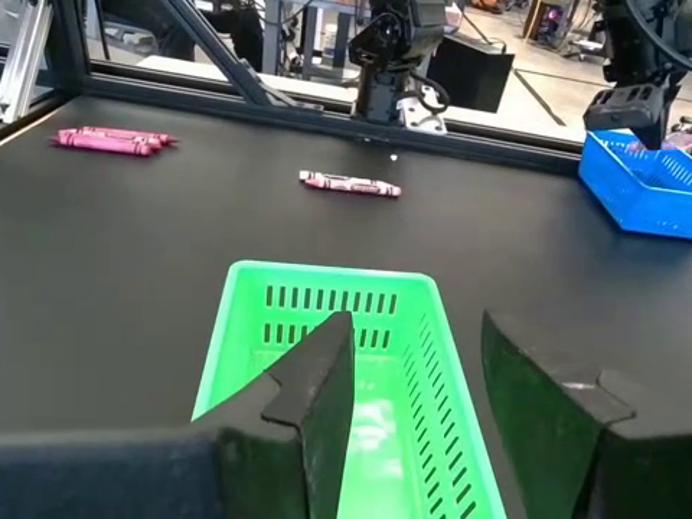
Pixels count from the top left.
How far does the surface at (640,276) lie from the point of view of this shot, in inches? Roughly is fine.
From the lens, the surface at (640,276) is about 16 in away.
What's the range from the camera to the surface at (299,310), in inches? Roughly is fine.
The surface at (299,310) lies at roughly 10 in from the camera.
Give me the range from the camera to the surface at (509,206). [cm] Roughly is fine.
The surface at (509,206) lies at roughly 47 cm from the camera.
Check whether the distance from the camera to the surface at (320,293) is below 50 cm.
yes
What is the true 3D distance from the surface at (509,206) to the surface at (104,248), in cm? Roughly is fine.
Taking depth into account, the surface at (509,206) and the surface at (104,248) are 37 cm apart.
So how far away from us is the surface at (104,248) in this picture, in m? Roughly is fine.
Along the camera's viewing axis, the surface at (104,248) is 0.34 m out.
